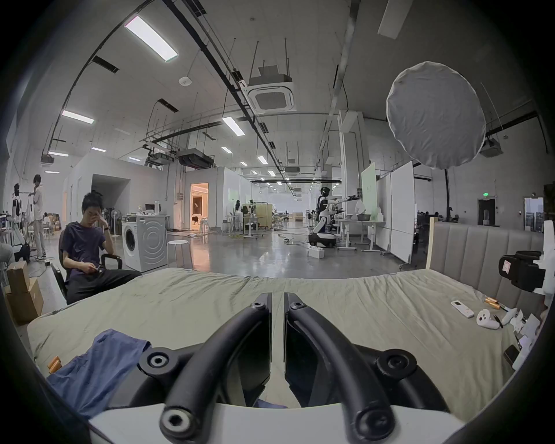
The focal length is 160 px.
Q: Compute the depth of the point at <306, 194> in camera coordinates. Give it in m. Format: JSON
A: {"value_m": 7.026}
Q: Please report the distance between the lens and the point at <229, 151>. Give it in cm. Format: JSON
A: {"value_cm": 739.4}
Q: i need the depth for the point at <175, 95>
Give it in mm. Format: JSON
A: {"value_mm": 3749}
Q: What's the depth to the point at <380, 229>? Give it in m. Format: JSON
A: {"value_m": 3.573}
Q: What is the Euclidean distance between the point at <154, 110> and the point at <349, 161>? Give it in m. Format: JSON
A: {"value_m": 7.745}
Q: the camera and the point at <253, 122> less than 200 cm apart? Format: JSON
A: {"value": false}
